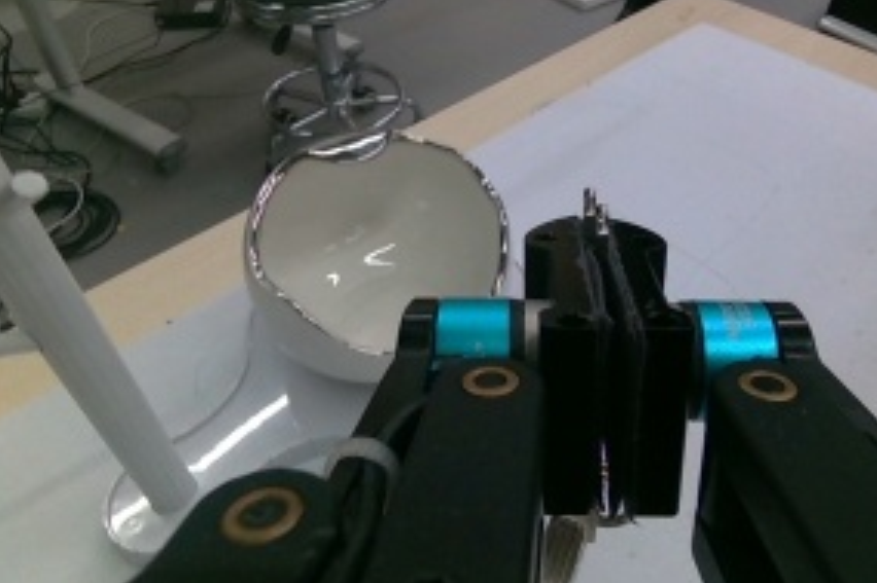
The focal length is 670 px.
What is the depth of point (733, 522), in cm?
7.3
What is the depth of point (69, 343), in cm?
22.8
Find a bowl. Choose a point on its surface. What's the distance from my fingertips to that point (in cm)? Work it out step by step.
Where the fingertips would meet: at (582, 287), depth: about 11.4 cm
Bowl: at (378, 223), depth: about 39.3 cm
Ahead = object depth - fingertip depth = 39.3 - 11.4 = 27.9 cm
Right of the fingertips: about -9.6 cm
Down from the fingertips: about -1.9 cm
Distance = sqrt(ahead^2 + right^2 + down^2) = sqrt(27.9^2 + (-9.6)^2 + (-1.9)^2) = 29.6 cm
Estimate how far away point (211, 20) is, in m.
2.011
